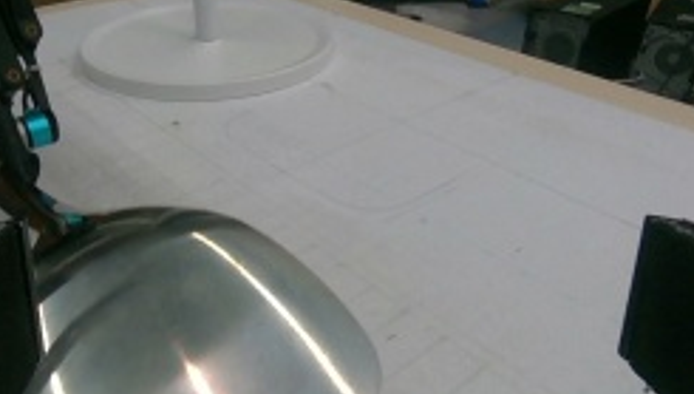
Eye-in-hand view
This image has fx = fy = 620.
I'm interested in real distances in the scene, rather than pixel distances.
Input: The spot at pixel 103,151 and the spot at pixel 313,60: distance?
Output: 18.1 centimeters.
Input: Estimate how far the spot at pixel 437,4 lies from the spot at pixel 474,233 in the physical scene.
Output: 308.8 centimeters.
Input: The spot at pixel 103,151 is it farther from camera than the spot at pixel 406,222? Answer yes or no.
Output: Yes.
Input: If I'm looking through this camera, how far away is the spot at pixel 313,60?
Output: 47.2 centimeters.
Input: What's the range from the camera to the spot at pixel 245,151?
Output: 36.8 centimeters.
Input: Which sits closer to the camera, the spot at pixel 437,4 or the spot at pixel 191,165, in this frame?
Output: The spot at pixel 191,165.
